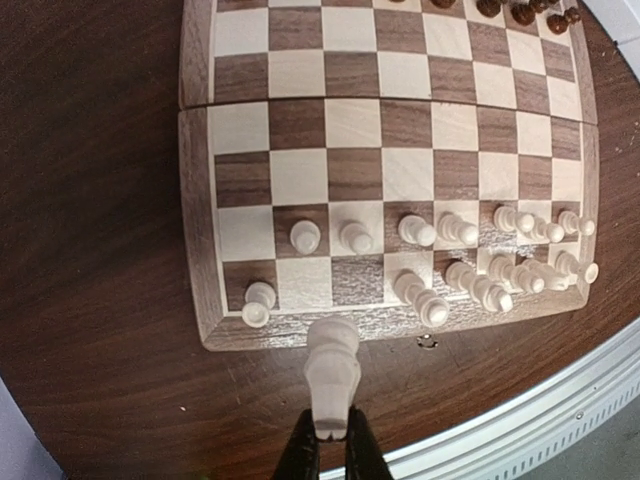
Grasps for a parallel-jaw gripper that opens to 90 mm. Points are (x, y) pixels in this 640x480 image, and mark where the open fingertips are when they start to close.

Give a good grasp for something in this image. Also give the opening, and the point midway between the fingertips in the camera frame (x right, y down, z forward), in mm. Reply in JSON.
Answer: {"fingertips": [[501, 199], [514, 238]], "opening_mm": 26, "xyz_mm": [110, -19, 186]}

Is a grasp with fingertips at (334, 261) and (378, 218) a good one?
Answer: Yes

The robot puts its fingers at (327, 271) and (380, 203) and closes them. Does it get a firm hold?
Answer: Yes

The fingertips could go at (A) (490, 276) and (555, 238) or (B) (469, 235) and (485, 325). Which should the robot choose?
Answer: B

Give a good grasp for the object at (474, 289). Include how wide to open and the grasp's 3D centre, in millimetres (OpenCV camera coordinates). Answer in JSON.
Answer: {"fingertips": [[473, 256], [474, 311]], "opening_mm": 32, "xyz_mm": [80, 19, 173]}

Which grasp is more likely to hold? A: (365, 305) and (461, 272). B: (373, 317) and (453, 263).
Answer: B

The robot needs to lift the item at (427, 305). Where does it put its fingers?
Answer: [[387, 303], [444, 284]]

